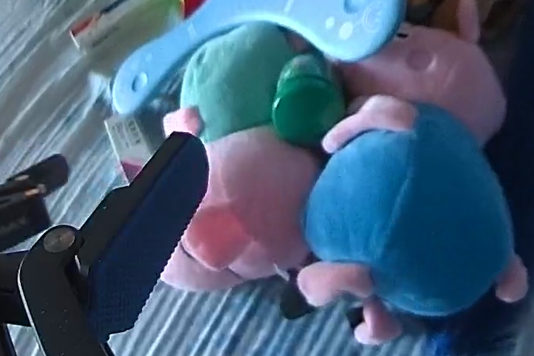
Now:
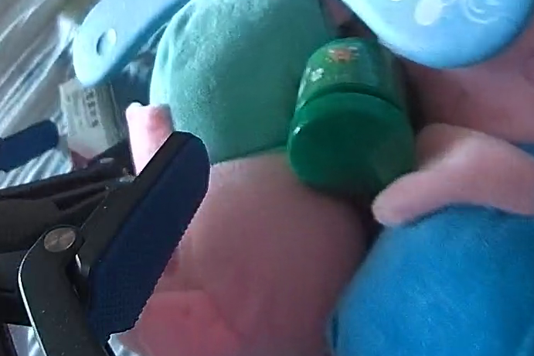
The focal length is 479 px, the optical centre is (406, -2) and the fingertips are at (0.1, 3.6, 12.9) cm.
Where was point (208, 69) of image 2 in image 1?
[221, 80]
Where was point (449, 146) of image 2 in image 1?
[362, 104]
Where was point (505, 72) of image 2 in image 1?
[394, 63]
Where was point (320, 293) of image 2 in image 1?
[297, 206]
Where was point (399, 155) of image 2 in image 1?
[336, 114]
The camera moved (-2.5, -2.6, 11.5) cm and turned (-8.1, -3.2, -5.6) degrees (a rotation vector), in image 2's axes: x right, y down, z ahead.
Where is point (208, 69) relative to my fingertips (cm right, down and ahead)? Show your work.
Match in image 1: (221, 80)
Lens distortion: large, but it mostly cancels out here
Without the rotation = (221, 80) rotated by (8.1, 3.2, 5.6) degrees = (249, -6)
Shift in y = -6 - 69 = -75 px
Pixels from centre = -6 - (-2) = -4 px
Depth = (focal length · move down - pixels from centre · move ahead) / shift = (479 · (-2.6) - (-4) · 11.5) / (-75) = (-1245.4 - (-46)) / (-75) = -1199.4 / (-75) = 16.0 cm
Right of the camera ≈ -7.1 cm
Down from the camera ≈ 2.5 cm
From the fingertips = (right, down, depth) - fingertips = (-7.1, 2.5, 16.0) - (0.1, 3.6, 12.9) = (-7.2, -1.1, 3.1) cm
Would closing now pinch that exact spot? no
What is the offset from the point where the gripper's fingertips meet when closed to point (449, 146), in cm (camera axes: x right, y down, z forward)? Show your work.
Match in image 1: (362, 104)
Lens distortion: small
Without the rotation = (362, 104) rotated by (8.1, 3.2, 5.6) degrees = (383, 31)
Shift in y = 31 - 146 = -115 px
Pixels from centre = 31 - (-2) = 33 px
Depth = (focal length · move down - pixels from centre · move ahead) / shift = (479 · (-2.6) - 33 · 11.5) / (-115) = (-1245.4 - 379.5) / (-115) = -1624.9 / (-115) = 14.1 cm
Right of the camera = (x - centre x) · depth / focal length = (449 - 406) · 14.1 / 479 = 1.3 cm
Down from the camera = (y - centre y) · depth / focal length = (146 - (-2)) · 14.1 / 479 = 4.4 cm
From the fingertips = (right, down, depth) - fingertips = (1.3, 4.4, 14.1) - (0.1, 3.6, 12.9) = (1.2, 0.8, 1.2) cm
Would closing now pinch that exact spot? maybe
